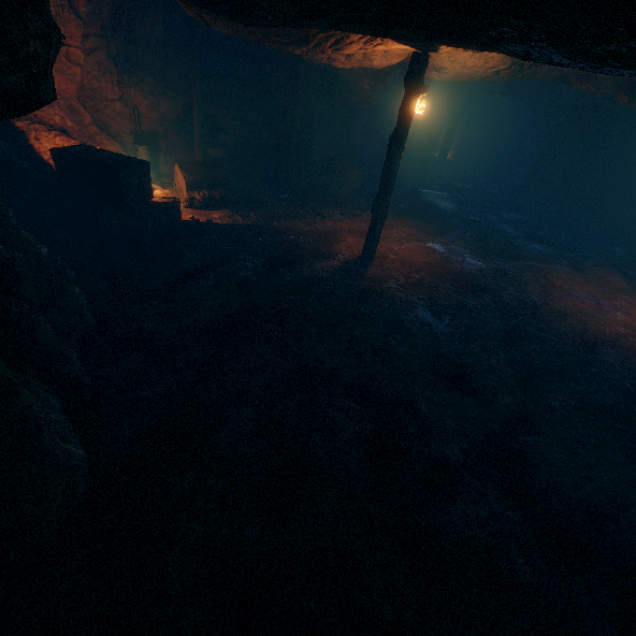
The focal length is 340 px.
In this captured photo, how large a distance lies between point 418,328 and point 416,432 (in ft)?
9.25

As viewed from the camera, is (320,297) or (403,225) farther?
(403,225)

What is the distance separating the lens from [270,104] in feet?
45.1

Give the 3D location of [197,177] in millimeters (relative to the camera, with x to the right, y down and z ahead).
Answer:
(-3770, -4344, 10757)

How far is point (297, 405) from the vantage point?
17.2ft

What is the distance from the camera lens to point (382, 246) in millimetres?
10957

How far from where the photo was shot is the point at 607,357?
7.80 metres

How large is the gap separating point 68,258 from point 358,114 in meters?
12.0

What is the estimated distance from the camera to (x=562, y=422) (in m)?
5.83

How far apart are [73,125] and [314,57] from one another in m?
7.47

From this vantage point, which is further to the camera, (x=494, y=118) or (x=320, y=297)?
(x=494, y=118)

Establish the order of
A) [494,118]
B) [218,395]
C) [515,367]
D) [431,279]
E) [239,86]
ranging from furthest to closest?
[494,118], [239,86], [431,279], [515,367], [218,395]

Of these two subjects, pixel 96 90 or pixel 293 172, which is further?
pixel 293 172

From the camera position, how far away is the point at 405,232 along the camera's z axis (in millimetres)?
12306

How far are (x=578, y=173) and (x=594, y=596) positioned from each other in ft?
57.9

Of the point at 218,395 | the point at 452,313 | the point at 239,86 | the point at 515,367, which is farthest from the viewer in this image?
the point at 239,86

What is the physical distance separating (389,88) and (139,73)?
9.13 meters

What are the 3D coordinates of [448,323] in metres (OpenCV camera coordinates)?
(2.94, 0.15, 7.83)

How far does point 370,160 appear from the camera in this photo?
53.4 feet

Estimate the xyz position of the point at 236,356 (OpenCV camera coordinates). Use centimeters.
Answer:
(-141, 67, 589)

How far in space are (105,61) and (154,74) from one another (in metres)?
1.61

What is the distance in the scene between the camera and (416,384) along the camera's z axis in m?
6.01

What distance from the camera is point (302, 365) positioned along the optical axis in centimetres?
594
